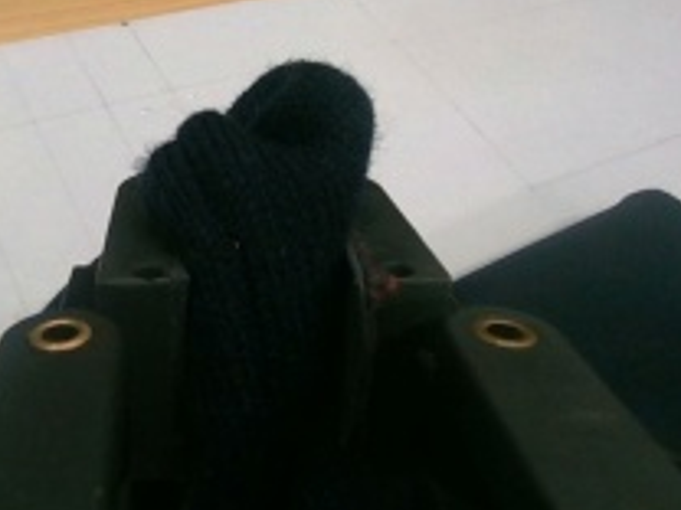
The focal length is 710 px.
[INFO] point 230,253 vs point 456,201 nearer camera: point 230,253
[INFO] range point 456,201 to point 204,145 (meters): 0.22
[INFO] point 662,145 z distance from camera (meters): 0.37
